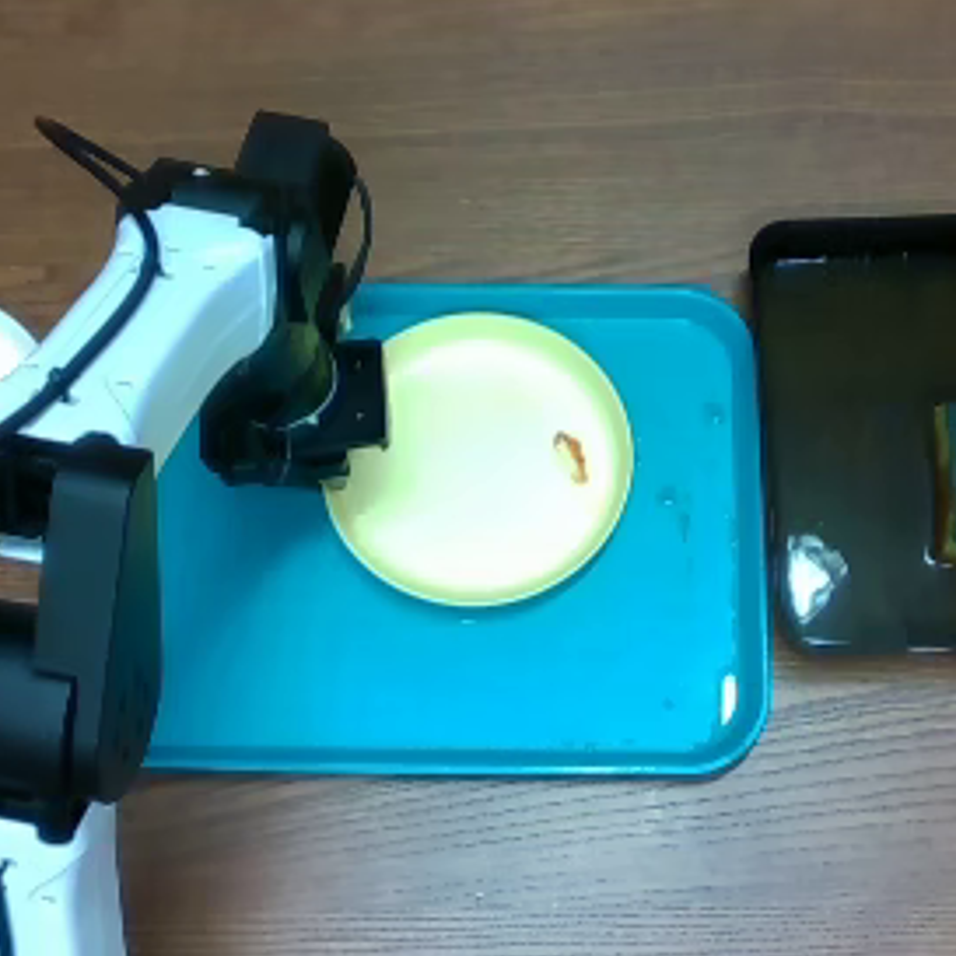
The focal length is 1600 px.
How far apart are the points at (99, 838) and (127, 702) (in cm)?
9.8
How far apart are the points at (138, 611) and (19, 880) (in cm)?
12.0
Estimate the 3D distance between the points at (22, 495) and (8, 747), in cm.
8.5
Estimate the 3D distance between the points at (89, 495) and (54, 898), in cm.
16.7
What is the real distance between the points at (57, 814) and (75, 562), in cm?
9.2
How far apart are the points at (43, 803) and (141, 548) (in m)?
0.095
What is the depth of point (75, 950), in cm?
60.8
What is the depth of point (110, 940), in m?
0.652
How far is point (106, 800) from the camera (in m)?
0.534
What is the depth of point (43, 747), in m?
0.521
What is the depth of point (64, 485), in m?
0.508
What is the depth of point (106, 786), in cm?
53.1
